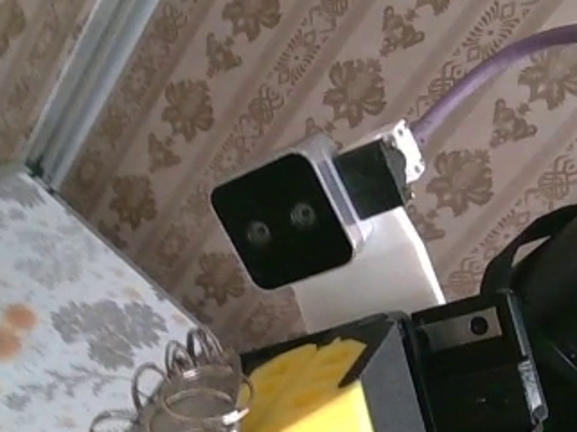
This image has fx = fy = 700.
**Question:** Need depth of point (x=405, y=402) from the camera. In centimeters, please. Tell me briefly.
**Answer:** The camera sees point (x=405, y=402) at a depth of 18.6 cm.

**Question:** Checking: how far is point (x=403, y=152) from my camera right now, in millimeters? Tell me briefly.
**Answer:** Point (x=403, y=152) lies at roughly 241 mm from the camera.

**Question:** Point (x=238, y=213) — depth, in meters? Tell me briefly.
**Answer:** In this image, the depth of point (x=238, y=213) is roughly 0.236 m.

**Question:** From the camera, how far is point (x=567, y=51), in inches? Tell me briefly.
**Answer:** Point (x=567, y=51) sits 25.6 in from the camera.

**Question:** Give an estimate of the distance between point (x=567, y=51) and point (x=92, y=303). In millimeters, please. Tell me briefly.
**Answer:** The real-world distance between point (x=567, y=51) and point (x=92, y=303) is approximately 511 mm.

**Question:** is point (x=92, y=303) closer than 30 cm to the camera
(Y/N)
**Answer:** N

